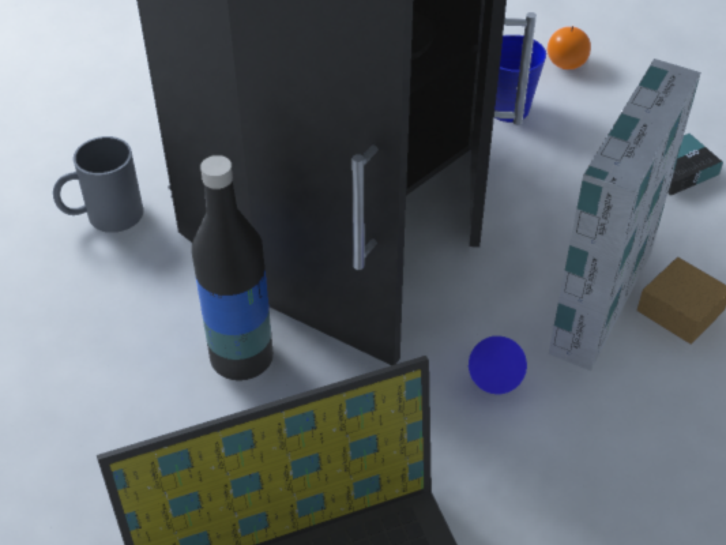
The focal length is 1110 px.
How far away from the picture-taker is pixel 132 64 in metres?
1.702

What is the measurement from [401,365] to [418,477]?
0.545 feet

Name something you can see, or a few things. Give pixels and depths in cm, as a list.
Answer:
- bottle (230, 281): 116.5 cm
- mug (108, 191): 140.3 cm
- ball (497, 364): 123.1 cm
- box (684, 300): 132.0 cm

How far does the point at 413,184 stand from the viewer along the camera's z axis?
1.500m

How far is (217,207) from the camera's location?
1.117m

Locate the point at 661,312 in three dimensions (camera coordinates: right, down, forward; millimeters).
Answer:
(358, 48, 1331)

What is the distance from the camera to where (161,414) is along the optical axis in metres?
1.258

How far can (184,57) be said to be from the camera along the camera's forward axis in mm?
1187

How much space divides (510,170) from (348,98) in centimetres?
53.5

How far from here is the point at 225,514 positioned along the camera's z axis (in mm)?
1080

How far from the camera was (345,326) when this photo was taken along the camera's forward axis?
1.300 metres

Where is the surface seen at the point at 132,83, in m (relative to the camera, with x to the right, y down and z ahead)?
(-0.347, -0.284, 1.670)

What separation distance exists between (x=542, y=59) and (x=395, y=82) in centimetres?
61.3

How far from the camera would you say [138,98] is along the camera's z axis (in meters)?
1.645
